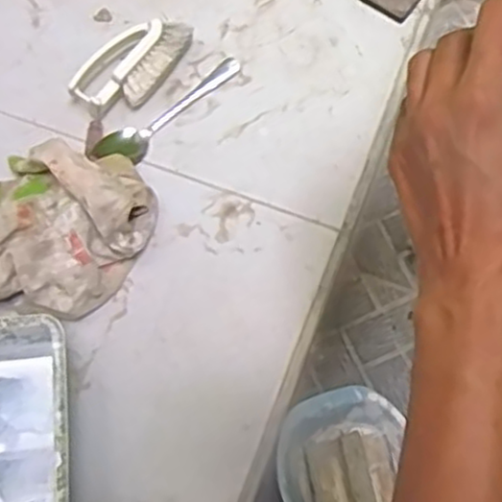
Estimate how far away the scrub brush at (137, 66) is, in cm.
70.3
